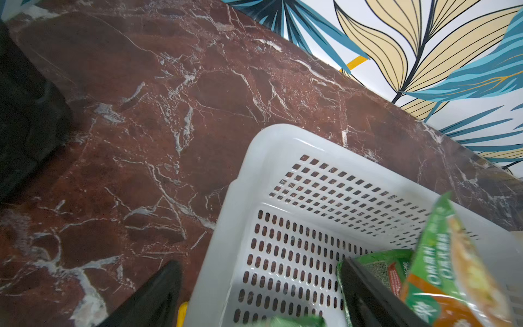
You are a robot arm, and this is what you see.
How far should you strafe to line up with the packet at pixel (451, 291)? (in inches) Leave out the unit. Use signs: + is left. -5.5
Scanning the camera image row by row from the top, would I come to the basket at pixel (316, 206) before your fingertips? yes
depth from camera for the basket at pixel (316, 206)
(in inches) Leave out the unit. 8.7
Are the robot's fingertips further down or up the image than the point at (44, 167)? down
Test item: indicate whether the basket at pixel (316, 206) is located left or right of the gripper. right
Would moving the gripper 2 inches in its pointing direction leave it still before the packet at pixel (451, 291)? no
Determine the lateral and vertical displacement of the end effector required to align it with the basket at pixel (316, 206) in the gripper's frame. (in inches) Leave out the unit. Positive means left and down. -2.6, 2.2
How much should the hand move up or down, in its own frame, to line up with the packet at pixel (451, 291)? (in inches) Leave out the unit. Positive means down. 2.0
